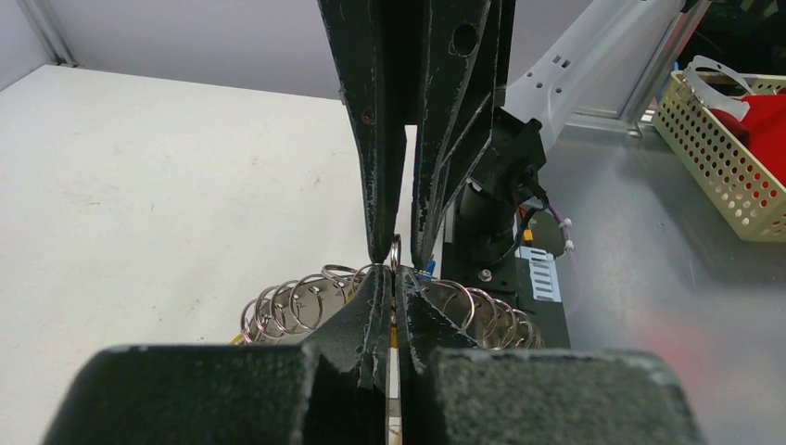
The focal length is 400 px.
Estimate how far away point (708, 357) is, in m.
0.387
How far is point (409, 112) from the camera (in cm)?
16.0
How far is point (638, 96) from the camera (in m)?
0.629
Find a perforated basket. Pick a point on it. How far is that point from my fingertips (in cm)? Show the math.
Where the fingertips would meet: pixel (394, 275), depth ≈ 14.9 cm
Perforated basket: pixel (746, 194), depth ≈ 48.5 cm
Ahead = object depth − fingertip depth = 48.5 − 14.9 = 33.6 cm
Right of the fingertips ≈ 42.7 cm
Down from the fingertips ≈ -5.7 cm
Total distance = √(ahead² + right² + down²) = √(33.6² + 42.7² + (-5.7)²) = 54.6 cm
